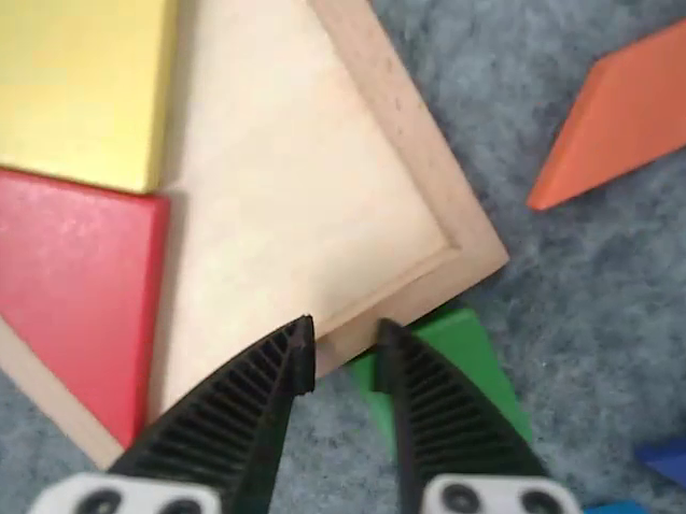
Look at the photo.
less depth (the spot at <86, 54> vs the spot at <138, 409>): the spot at <86, 54>
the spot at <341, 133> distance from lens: 11.8cm
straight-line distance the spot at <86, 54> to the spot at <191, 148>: 3.0cm
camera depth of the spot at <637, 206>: 12.2cm
